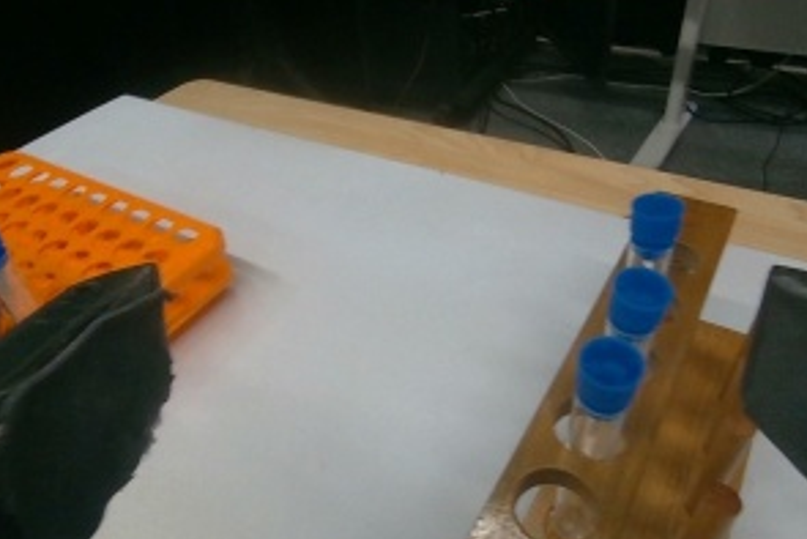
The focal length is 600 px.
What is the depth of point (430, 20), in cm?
155.0
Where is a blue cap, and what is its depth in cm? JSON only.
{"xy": [608, 378], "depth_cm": 15.3}
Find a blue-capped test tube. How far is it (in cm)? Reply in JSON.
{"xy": [657, 206], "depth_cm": 19.8}
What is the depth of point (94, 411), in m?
0.07
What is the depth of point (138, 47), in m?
1.38
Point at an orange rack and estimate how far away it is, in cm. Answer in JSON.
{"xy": [80, 231], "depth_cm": 37.1}
